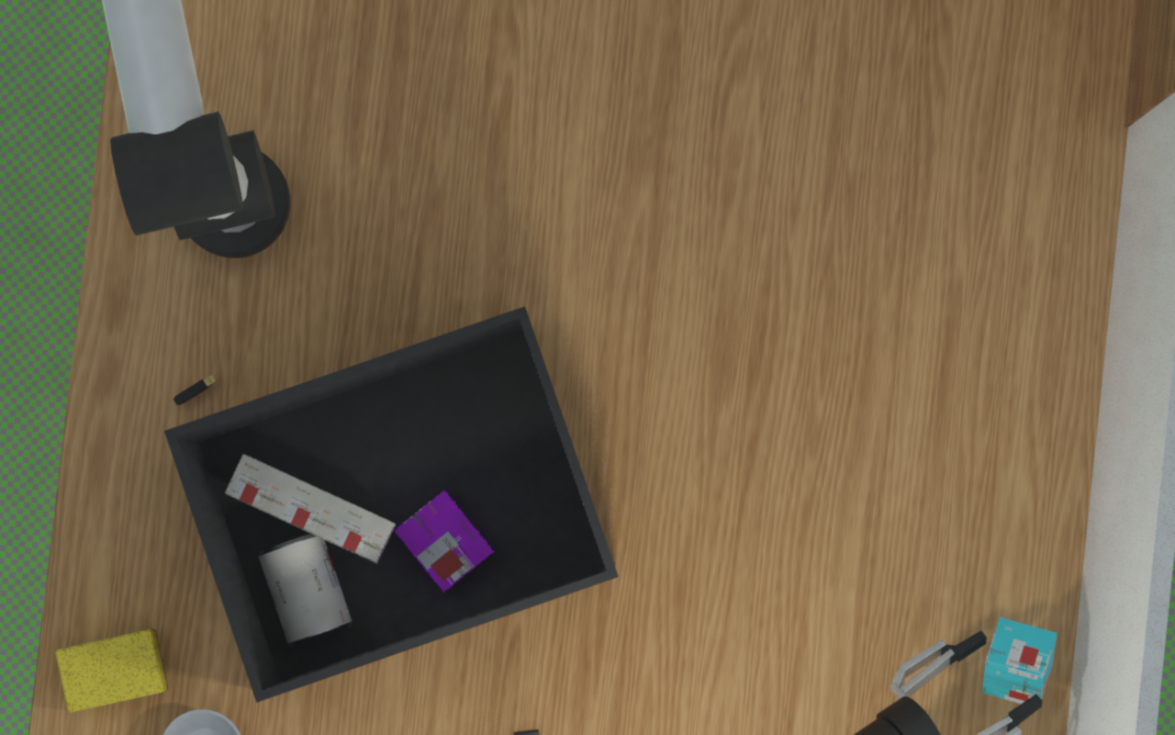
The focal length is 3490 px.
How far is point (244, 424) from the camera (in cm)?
382.5
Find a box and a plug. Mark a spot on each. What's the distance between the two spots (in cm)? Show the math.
Box: at (1018, 661), depth: about 372.1 cm
Plug: at (194, 390), depth: about 386.2 cm
Difference in the image plane: about 94.0 cm
Depth difference = 386.2 - 372.1 = 14.1 cm
Straight-line distance = sqrt(difference in the image plane^2 + depth difference^2) = sqrt(94.0^2 + 14.1^2) = 95.1 cm
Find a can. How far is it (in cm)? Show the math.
Position in the image: (305, 589)
Edge pixels: (289, 541), (321, 636)
Apparent size = sqrt((321 - 289)^2 + (636 - 541)^2) = 100 px
Physical size: about 10.9 cm
Depth = focal length * physical size / apparent size = 3490 * 10.9 / 100 = 380.4 cm
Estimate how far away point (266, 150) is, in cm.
388.8
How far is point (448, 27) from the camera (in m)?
3.895
